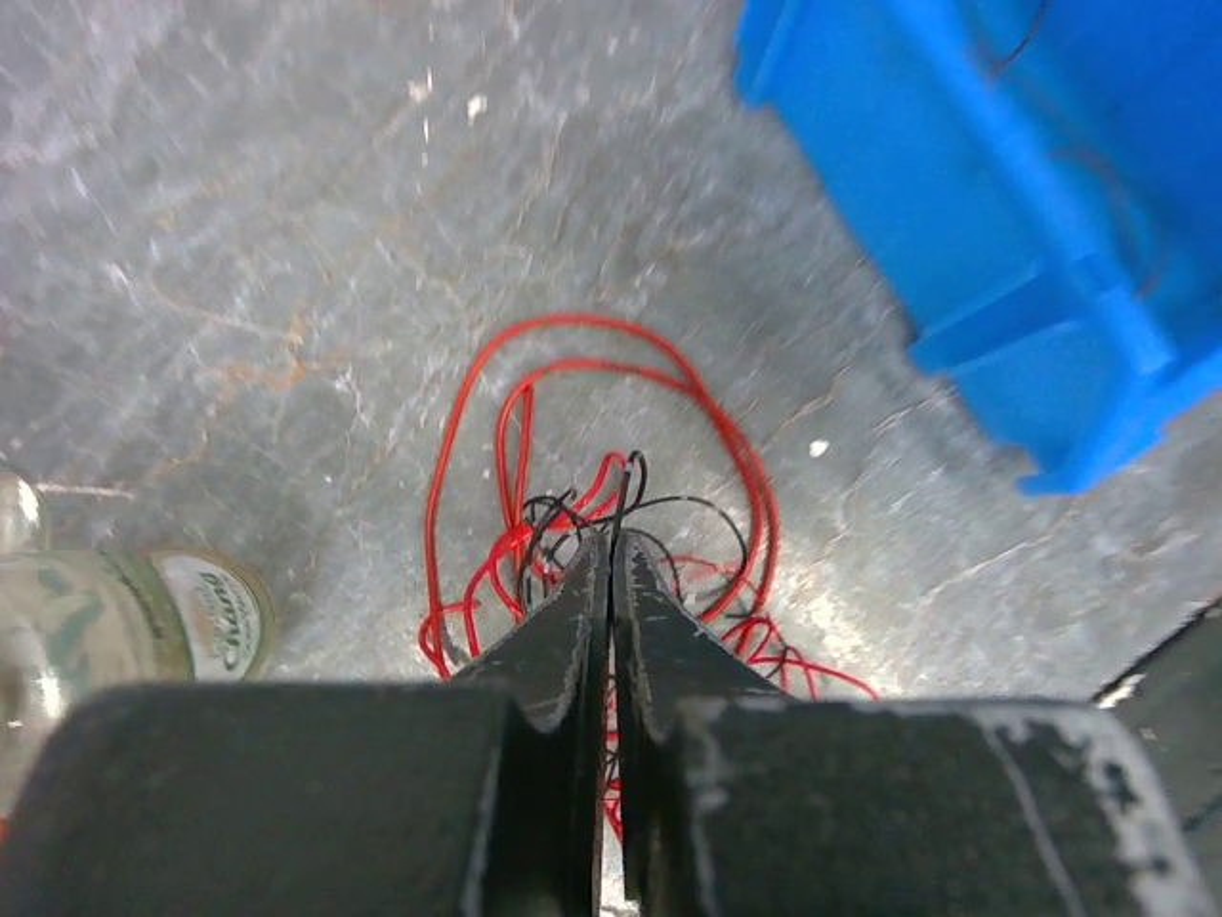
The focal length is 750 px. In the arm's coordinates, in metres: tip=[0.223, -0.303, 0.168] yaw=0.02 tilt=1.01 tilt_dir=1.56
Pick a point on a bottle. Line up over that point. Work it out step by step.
Bottle: at (90, 619)
Spot straight below the gripper: (594, 563)
Gap right in the picture ≈ -0.129 m
Gap up in the picture ≈ -0.014 m
Picture right, in the arm's axes = (cos(yaw), sin(yaw)) = (cos(0.02), sin(0.02)) = (1.000, 0.020)
Picture up, in the arm's axes = (-sin(yaw), cos(yaw)) = (-0.020, 1.000)
Move = gap right × picture right + gap up × picture up = -0.129 × (1.000, 0.020) + (-0.014) × (-0.020, 1.000) = (-0.129, -0.017) m
New position = tip + move = (0.223, -0.303) + (-0.129, -0.017) = (0.094, -0.320) m
Distance to move = √((-0.129)² + (-0.017)²) = 0.130 m
Lined up before moving (within 0.02 m)? 0.130 ≥ 0.02, so no
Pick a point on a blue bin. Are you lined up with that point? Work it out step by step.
Blue bin: at (1033, 195)
Spot straight below the gripper: (594, 563)
Gap right in the picture ≈ 0.120 m
Gap up in the picture ≈ 0.100 m
Picture right, in the arm's axes = (cos(yaw), sin(yaw)) = (cos(0.02), sin(0.02)) = (1.000, 0.020)
Picture up, in the arm's axes = (-sin(yaw), cos(yaw)) = (-0.020, 1.000)
Move = gap right × picture right + gap up × picture up = 0.120 × (1.000, 0.020) + 0.100 × (-0.020, 1.000) = (0.118, 0.102) m
New position = tip + move = (0.223, -0.303) + (0.118, 0.102) = (0.341, -0.201) m
Distance to move = √(0.118² + 0.102²) = 0.156 m
Lined up (within 0.02 m)? 0.156 ≥ 0.02, so no
